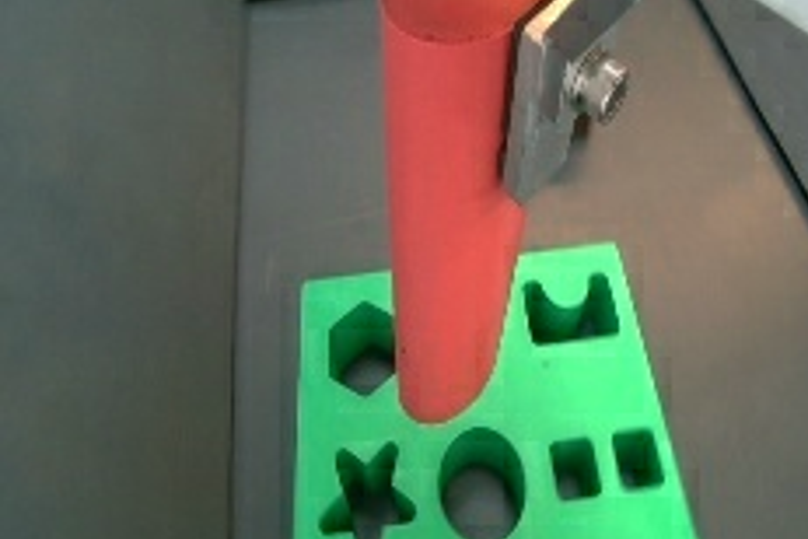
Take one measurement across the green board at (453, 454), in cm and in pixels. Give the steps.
True span ≈ 22.7 cm
Edge pixels: (299, 454), (669, 454)
Apparent span = 669 - 299 = 370 px
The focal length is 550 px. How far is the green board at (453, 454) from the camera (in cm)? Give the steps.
Depth = focal length × true span / apparent span = 550 × 22.7 / 370 = 33.7 cm
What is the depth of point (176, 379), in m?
0.372
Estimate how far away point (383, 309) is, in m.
0.382
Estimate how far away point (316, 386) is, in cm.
35.6
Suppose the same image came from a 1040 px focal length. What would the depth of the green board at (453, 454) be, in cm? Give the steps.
Depth = focal length × true span / apparent span = 1040 × 22.7 / 370 = 63.8 cm
